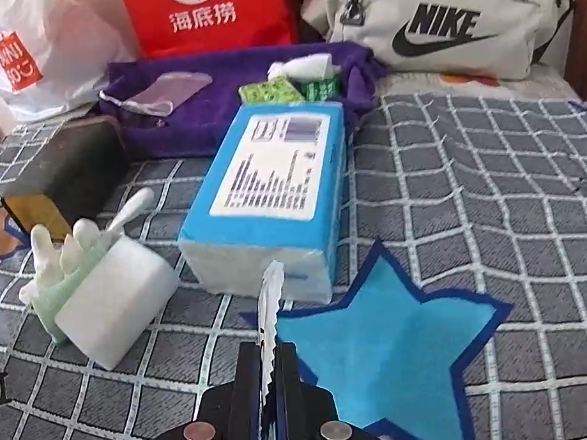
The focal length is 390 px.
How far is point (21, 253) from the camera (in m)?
0.336
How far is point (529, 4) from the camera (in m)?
0.339
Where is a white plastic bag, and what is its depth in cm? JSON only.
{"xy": [46, 47], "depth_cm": 42.6}
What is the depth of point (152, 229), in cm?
32.0
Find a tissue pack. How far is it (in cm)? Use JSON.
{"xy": [269, 197], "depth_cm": 23.6}
